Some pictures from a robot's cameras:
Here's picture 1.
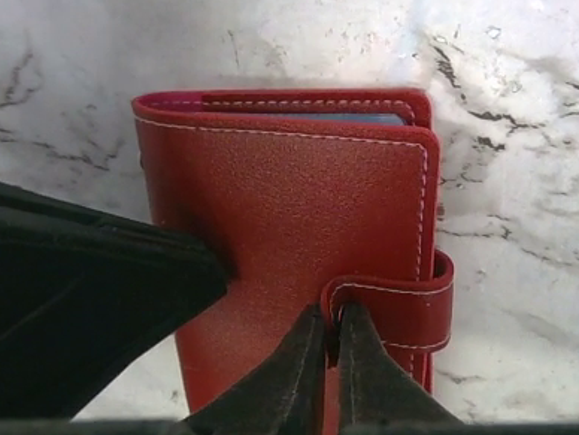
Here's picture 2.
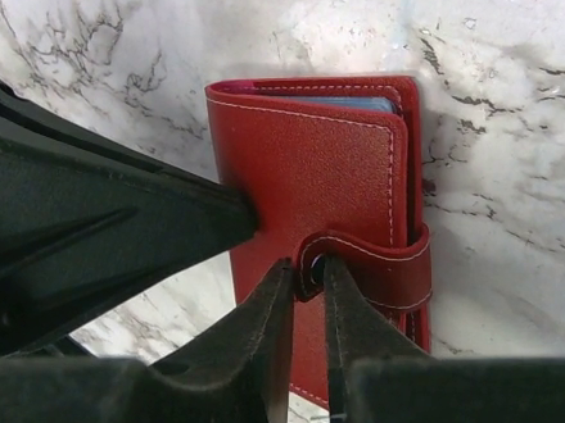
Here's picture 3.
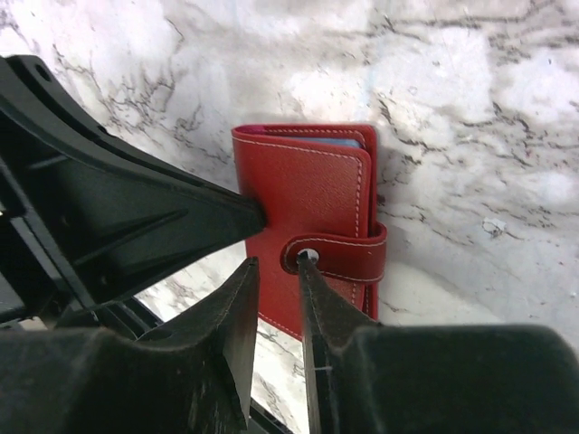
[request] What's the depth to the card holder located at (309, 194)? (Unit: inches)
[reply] I'd estimate 5.9 in.
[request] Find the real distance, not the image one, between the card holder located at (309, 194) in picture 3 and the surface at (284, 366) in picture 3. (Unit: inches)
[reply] roughly 5.7 in
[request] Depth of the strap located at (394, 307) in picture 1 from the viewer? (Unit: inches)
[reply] I'd say 5.5 in.
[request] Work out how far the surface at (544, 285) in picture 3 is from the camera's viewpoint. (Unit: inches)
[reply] 4.9 in from the camera.
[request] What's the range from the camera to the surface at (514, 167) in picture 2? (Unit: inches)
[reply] Approximately 4.8 in.
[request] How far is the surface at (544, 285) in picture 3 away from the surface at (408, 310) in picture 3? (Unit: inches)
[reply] That's roughly 2.2 in.
